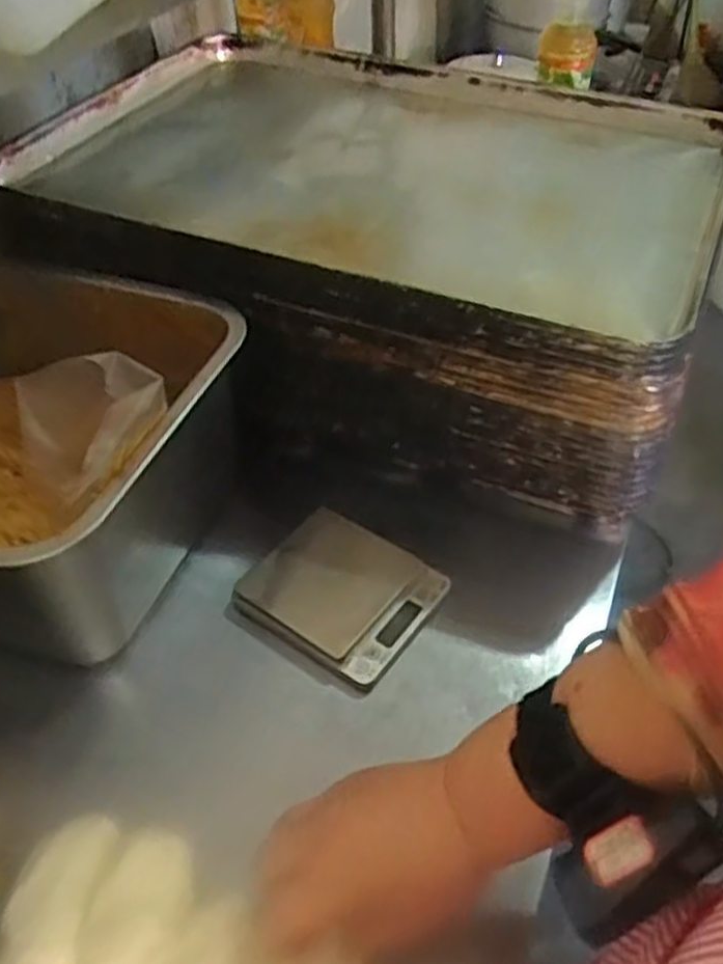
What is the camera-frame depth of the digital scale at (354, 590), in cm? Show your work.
Opposite edges: (273, 548), (412, 641)
Actual span across the line of sight ≈ 12.2 cm
Span in the image = sqrt((412 - 273)^2 + (641 - 548)^2) = 167 px
Focal length ≈ 820 px
Depth = focal length * actual span / span in the image = 820 * 12.2 / 167 = 59.9 cm
